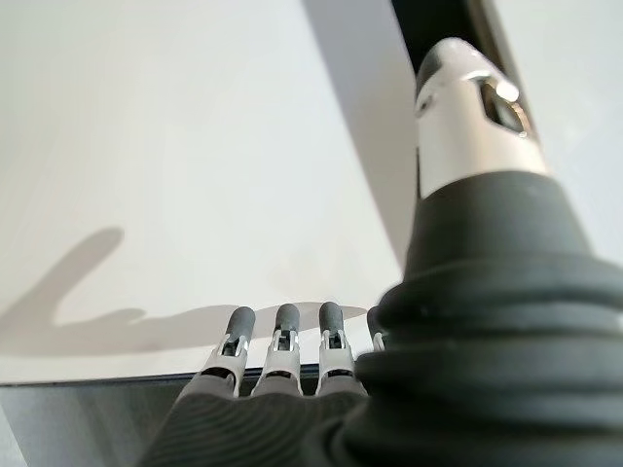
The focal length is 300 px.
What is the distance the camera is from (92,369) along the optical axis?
288 millimetres

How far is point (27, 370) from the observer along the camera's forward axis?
339 mm

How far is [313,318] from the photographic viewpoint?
18.0 cm

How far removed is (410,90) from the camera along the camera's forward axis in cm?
13.9

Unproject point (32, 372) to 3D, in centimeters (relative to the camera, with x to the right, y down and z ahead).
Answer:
(-30.6, 15.3, 33.5)

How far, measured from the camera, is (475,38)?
0.122 meters

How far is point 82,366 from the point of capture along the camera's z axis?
0.964 feet

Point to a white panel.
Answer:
(194, 147)

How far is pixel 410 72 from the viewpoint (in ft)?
0.451

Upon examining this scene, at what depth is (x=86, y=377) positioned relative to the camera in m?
0.295
